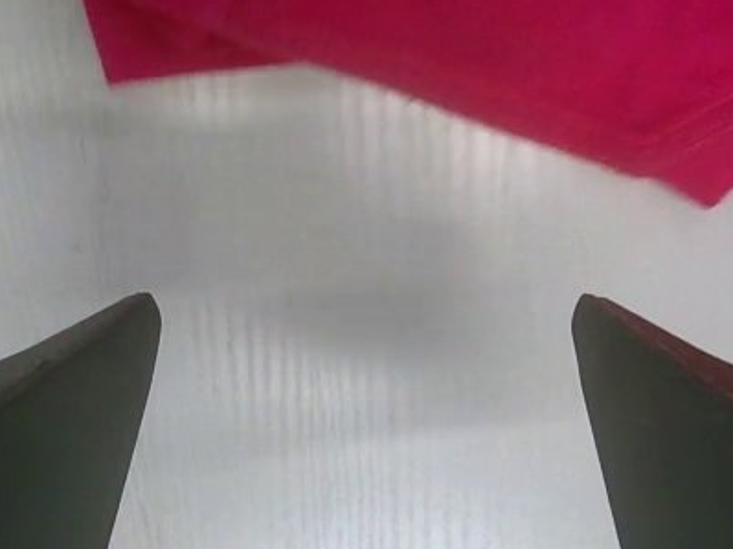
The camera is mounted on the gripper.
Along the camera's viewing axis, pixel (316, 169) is 21.2 cm out.
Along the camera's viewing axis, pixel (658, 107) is 20.0 cm out.
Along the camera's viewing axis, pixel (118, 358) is 13.1 cm out.
